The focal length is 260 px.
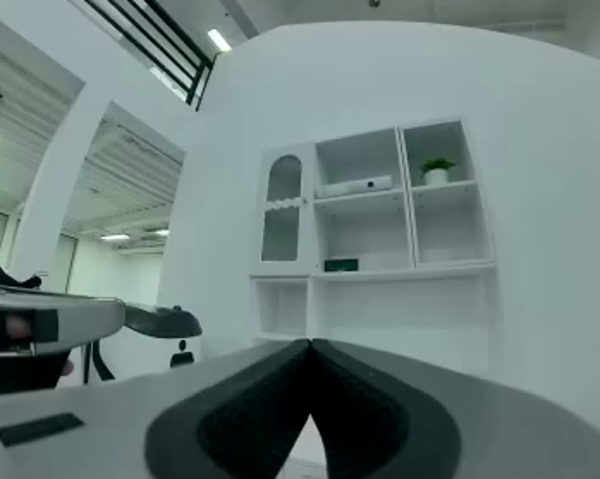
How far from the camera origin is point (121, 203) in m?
3.281

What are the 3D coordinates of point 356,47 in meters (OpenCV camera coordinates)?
(0.410, -1.428, 1.599)

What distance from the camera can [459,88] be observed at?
3.852 feet

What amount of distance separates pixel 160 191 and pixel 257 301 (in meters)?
2.413

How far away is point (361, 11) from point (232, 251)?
3796 mm

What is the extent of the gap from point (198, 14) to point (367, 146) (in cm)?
384.7

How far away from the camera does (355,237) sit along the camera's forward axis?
1.226m

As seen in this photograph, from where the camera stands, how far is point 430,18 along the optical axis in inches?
105.38

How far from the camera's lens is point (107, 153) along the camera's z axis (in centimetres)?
223.6

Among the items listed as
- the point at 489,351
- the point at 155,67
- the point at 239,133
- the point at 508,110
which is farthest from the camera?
the point at 155,67

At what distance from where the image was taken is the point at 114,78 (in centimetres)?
143.8

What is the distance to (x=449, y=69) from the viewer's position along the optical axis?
48.46 inches

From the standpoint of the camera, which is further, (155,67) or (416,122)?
(155,67)

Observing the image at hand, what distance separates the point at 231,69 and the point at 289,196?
1.935m

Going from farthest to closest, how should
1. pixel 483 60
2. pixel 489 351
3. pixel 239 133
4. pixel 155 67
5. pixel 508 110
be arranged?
pixel 155 67
pixel 239 133
pixel 483 60
pixel 508 110
pixel 489 351

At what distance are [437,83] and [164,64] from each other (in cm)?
255.3

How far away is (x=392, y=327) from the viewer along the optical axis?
1.051 meters

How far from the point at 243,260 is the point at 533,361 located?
146.6cm

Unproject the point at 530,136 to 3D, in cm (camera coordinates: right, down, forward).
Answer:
(114.3, -49.3, 95.0)

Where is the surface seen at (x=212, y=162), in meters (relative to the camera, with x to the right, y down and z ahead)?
(-0.667, -0.576, 1.859)

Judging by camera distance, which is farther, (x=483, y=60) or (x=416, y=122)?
(x=483, y=60)

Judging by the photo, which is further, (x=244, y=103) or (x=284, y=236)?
(x=244, y=103)

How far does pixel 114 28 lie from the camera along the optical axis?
164.5cm
